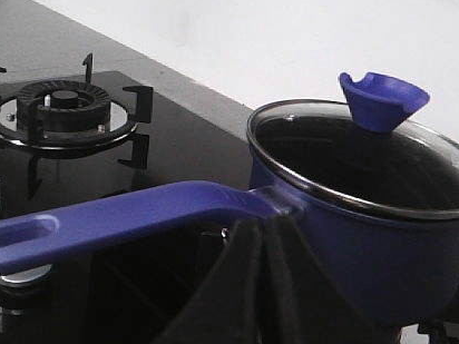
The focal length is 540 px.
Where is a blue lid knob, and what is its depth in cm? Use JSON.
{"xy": [382, 99], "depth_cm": 34.6}
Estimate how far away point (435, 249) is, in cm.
32.3
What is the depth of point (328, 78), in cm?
71.4
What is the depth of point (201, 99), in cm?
83.2
